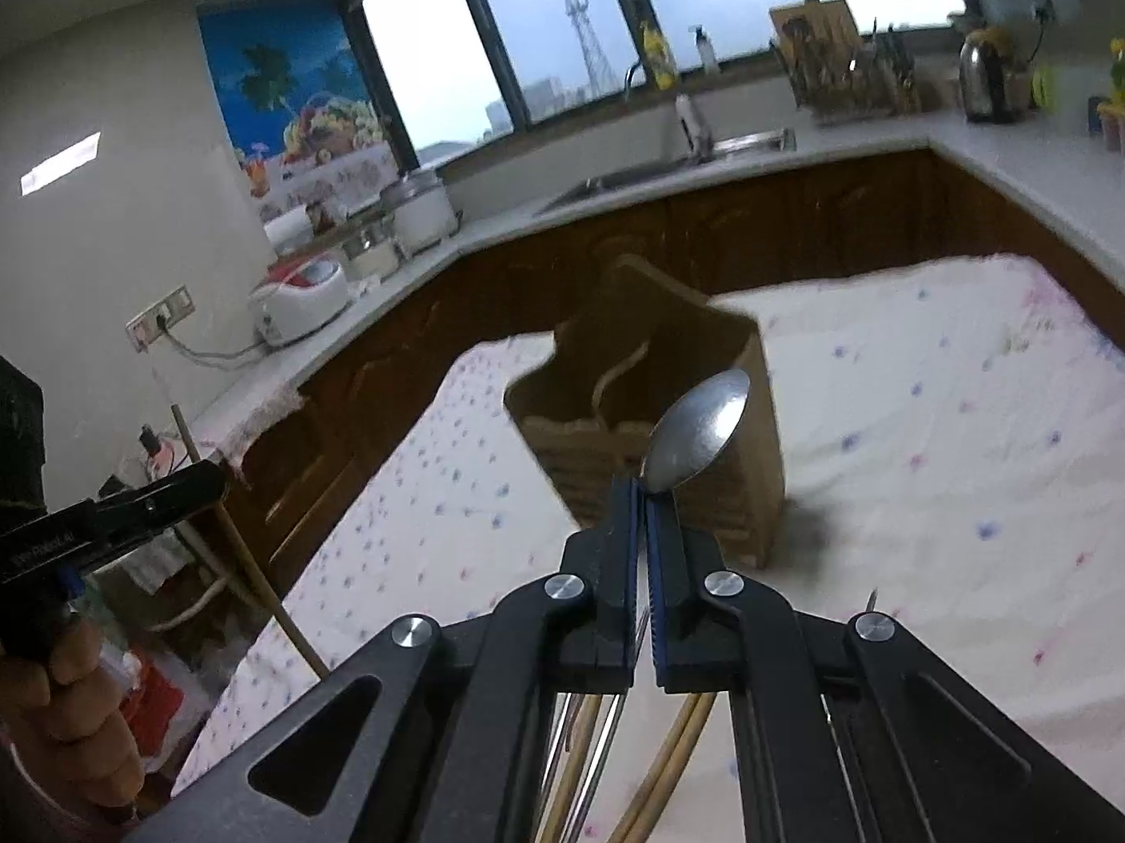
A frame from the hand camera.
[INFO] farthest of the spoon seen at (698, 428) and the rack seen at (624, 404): rack
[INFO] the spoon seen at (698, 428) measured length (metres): 0.036
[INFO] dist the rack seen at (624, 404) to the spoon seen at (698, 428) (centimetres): 18.4
